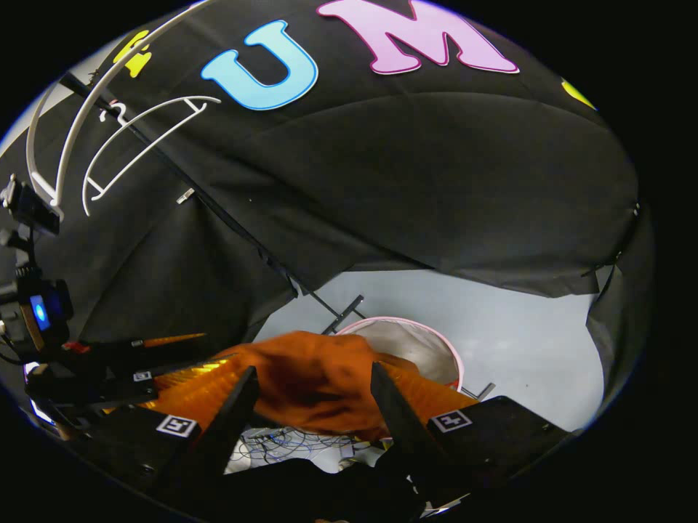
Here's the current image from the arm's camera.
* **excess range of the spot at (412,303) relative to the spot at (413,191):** 0.51 metres
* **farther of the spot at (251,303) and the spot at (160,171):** The spot at (251,303)
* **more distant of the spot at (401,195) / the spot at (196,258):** The spot at (196,258)
